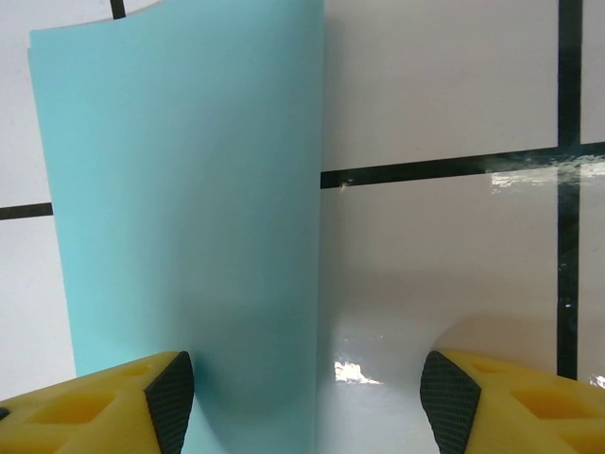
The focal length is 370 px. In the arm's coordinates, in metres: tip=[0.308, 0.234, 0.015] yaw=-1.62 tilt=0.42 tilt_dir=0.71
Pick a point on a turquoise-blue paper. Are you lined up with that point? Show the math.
Turquoise-blue paper: at (180, 108)
Where the gripper would land: (317, 356)
Gap right in the picture ≈ -0.034 m
Gap up in the picture ≈ 0.064 m
Picture right, in the arm's axes = (cos(yaw), sin(yaw)) = (cos(-1.62), sin(-1.62)) = (-0.049, -0.999)
Picture up, in the arm's axes = (-sin(yaw), cos(yaw)) = (0.999, -0.049)
Move = gap right · picture right + gap up · picture up = -0.034 · (-0.049, -0.999) + 0.064 · (0.999, -0.049) = (0.066, 0.031) m
New position = tip + move = (0.308, 0.234) + (0.066, 0.031) = (0.374, 0.265) m
Distance to move = √(0.066² + 0.031²) = 0.073 m
Lined up (within 0.02 m)? 0.073 ≥ 0.02, so no
